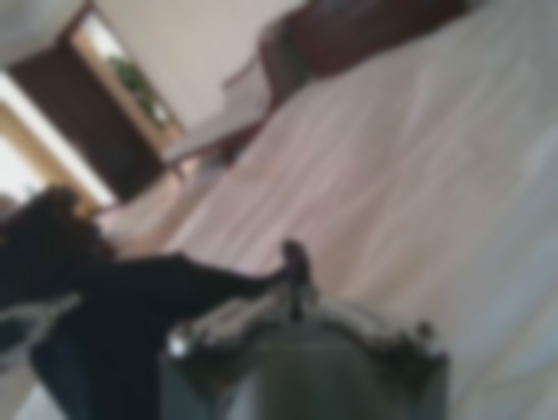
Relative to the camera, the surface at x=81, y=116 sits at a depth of 4.4 metres.
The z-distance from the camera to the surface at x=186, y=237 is 0.8 metres.
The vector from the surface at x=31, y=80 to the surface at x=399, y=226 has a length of 4.9 metres.
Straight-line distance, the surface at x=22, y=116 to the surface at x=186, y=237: 4.7 metres.
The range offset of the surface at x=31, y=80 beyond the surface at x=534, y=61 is 3.4 metres.
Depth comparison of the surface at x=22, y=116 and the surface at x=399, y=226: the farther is the surface at x=22, y=116.
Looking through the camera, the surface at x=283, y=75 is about 2.9 metres away.
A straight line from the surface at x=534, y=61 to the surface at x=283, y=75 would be 2.5 metres long.
